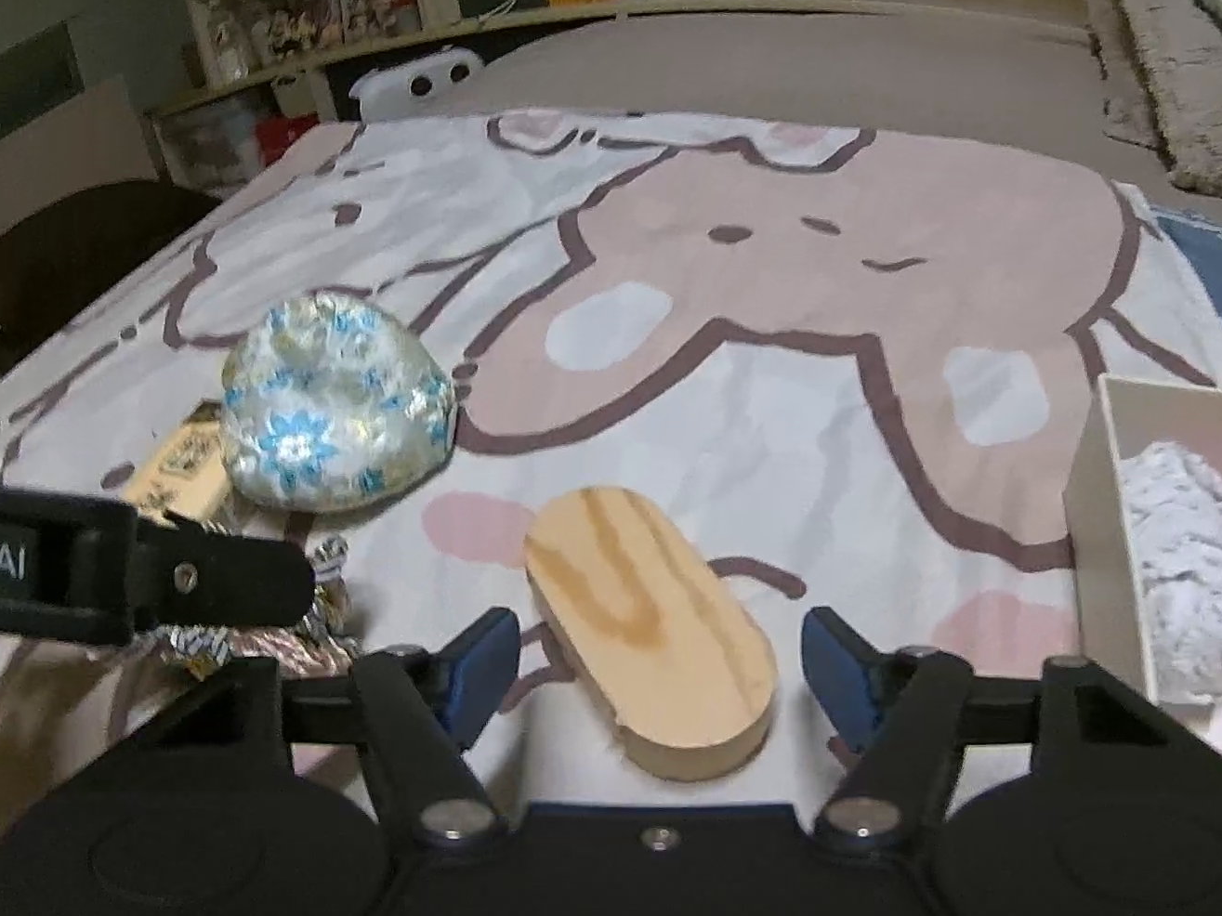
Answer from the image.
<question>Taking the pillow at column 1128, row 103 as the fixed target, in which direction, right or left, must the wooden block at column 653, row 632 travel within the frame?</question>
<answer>right</answer>
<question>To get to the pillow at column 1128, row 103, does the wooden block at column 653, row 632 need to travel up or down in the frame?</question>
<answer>up</answer>
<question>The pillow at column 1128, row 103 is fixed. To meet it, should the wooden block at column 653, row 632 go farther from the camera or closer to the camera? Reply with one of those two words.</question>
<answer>farther</answer>
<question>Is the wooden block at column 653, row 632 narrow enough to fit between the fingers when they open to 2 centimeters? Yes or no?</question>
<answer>no</answer>
